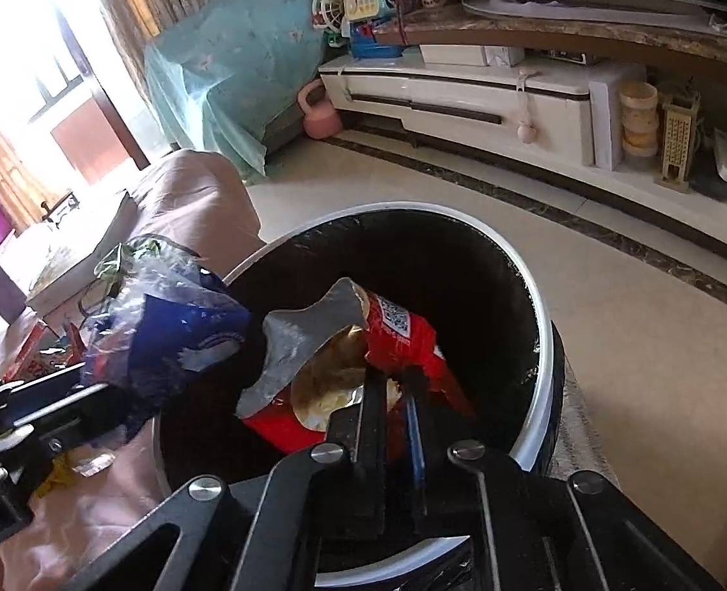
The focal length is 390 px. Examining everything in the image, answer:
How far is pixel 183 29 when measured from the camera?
1.56 metres

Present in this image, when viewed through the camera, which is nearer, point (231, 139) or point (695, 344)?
point (695, 344)

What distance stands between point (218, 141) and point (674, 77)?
62.66 inches

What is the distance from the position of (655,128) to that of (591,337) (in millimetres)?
473

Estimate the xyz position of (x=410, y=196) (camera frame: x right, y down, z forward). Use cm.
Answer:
(13.8, -29.2, 112.9)

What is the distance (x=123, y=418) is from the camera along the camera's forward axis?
0.13 metres

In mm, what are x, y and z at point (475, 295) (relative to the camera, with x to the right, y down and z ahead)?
(61, 1, 209)

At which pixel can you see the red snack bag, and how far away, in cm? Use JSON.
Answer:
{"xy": [350, 365], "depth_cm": 12.1}

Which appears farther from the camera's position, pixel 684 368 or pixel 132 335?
pixel 684 368

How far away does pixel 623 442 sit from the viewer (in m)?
0.49

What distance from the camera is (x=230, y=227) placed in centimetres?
39.7

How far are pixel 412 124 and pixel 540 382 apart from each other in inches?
48.59

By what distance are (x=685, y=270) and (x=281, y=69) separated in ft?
5.08

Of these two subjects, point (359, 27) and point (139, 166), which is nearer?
point (359, 27)

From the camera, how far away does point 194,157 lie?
59.0 cm

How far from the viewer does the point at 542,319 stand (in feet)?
0.44

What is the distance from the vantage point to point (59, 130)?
8.366ft

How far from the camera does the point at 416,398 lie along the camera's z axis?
103 millimetres
